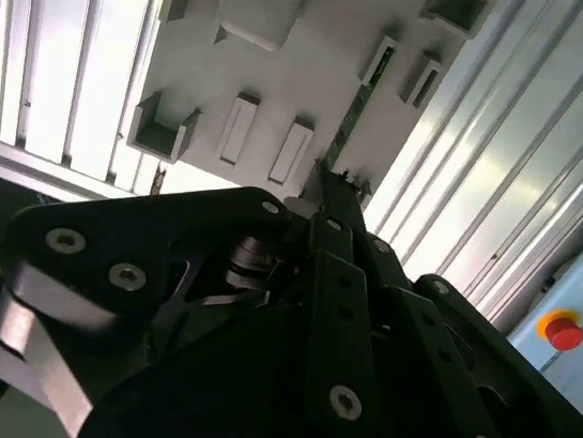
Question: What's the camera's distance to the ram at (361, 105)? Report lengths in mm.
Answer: It's roughly 314 millimeters from the lens.

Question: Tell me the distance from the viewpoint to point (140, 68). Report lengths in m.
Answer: About 0.334 meters.

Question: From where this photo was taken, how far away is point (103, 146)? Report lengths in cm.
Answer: The camera is 36.8 centimeters from point (103, 146).

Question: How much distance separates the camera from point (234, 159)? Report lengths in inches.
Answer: Estimated at 13.8 inches.

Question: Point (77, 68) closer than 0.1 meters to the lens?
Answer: No

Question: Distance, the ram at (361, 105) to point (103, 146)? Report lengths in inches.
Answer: That's roughly 8.7 inches.

